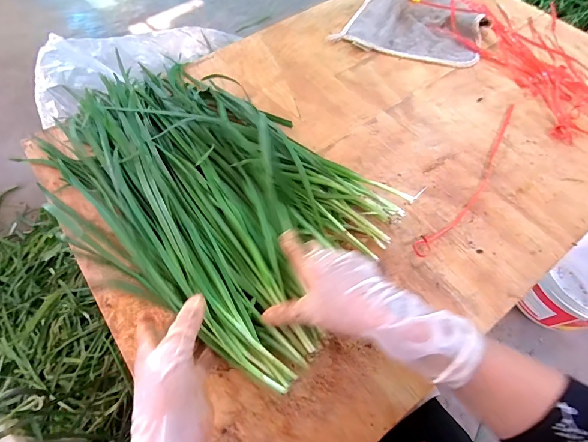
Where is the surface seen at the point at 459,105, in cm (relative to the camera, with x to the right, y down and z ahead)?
(26.4, -18.4, 54.4)

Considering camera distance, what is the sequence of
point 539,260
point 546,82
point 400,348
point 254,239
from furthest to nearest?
point 546,82 > point 539,260 > point 254,239 > point 400,348

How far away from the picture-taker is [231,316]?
0.329m

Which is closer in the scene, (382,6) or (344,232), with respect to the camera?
(344,232)

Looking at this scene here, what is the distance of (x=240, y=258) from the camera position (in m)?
0.368

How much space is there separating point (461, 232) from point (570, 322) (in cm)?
66.1

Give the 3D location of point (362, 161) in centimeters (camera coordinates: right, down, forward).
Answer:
(9.8, -8.5, 49.2)

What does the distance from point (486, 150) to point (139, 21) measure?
1.813 metres

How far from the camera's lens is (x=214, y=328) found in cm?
32.5

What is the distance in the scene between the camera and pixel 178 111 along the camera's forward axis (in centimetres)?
48.4

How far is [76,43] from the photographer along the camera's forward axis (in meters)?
0.704

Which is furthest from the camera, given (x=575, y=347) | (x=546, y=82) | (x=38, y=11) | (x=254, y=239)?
(x=38, y=11)

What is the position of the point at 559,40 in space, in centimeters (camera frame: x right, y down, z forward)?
(48.9, -33.2, 62.7)

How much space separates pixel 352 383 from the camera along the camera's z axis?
1.141ft

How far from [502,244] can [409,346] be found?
246mm

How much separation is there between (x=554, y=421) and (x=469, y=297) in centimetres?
16.2

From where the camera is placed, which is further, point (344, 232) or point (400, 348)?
point (344, 232)

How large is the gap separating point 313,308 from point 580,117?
0.541 m

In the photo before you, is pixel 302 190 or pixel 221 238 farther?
pixel 302 190

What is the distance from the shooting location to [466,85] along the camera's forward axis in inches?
22.29

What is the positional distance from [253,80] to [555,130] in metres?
0.477

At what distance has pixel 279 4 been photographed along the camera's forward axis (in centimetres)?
169.8

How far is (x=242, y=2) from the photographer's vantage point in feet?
5.643
